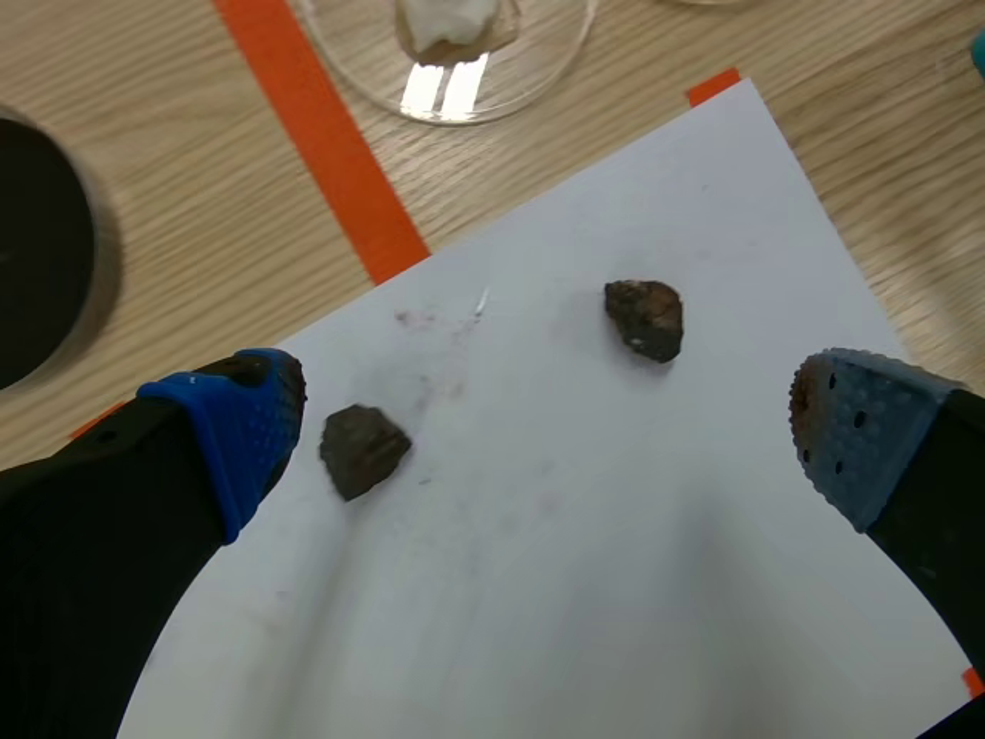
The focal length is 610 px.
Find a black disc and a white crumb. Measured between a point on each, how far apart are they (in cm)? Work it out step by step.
Black disc: pixel (39, 262), depth ≈ 17.8 cm
White crumb: pixel (448, 23), depth ≈ 18.0 cm
Difference in the image plane ≈ 14.1 cm
Depth difference = 18.0 - 17.8 = 0.2 cm
Straight-line distance = sqrt(difference in the image plane^2 + depth difference^2) = sqrt(14.1^2 + 0.2^2) = 14.1 cm
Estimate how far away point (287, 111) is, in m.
0.19
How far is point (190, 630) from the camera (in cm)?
18.0
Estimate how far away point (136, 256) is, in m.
0.18
